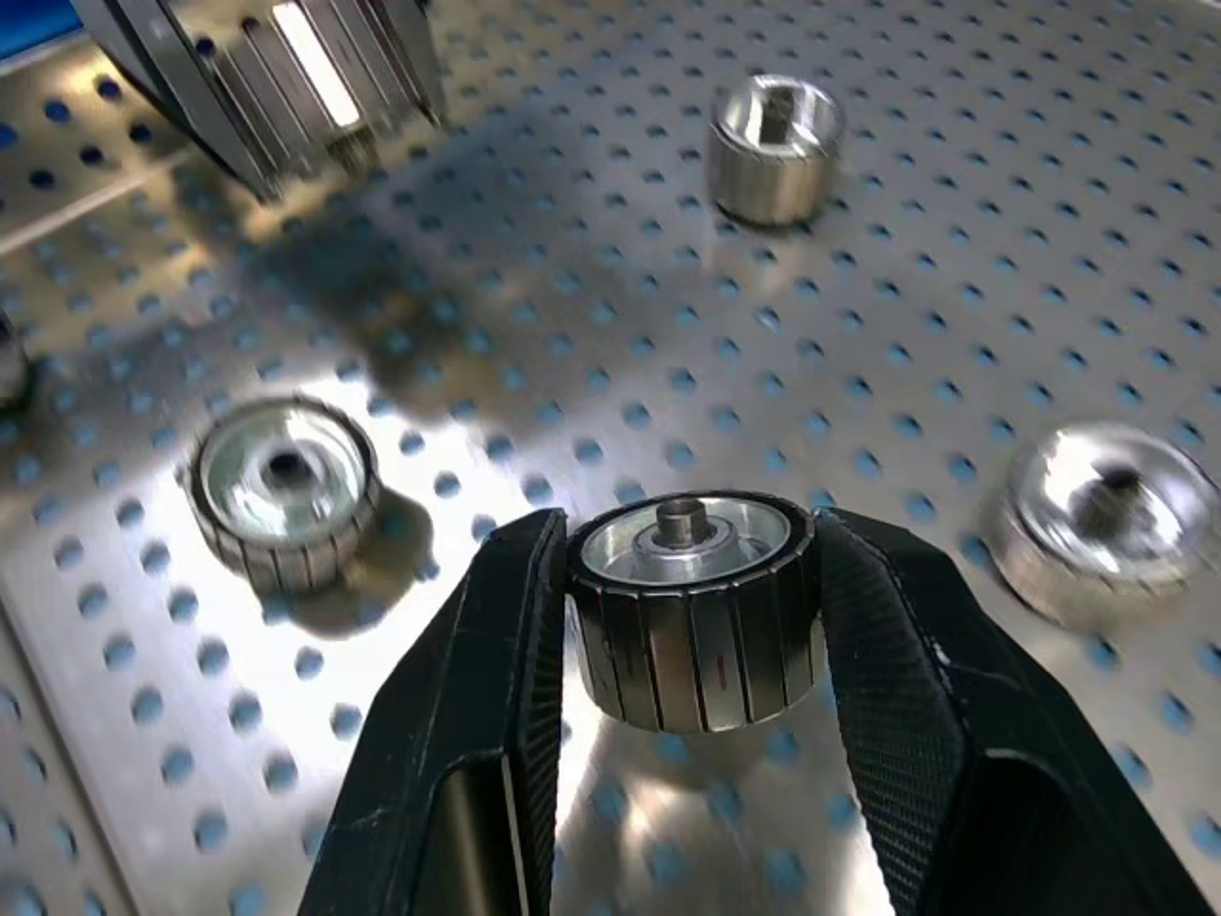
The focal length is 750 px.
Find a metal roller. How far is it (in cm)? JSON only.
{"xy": [693, 582], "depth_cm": 8.9}
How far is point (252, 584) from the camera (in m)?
0.157
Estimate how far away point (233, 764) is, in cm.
14.1
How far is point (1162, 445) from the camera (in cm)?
14.6
